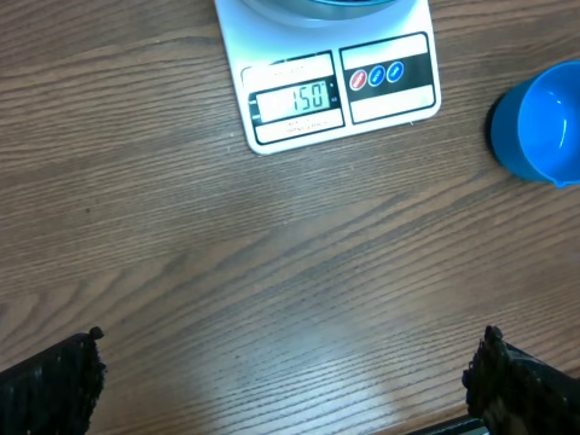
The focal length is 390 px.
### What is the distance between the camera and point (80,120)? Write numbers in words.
twelve inches

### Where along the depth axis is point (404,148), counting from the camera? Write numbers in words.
thirteen inches

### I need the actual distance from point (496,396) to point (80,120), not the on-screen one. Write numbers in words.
twelve inches

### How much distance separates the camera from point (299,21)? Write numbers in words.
eleven inches

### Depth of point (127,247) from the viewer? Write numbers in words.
twelve inches

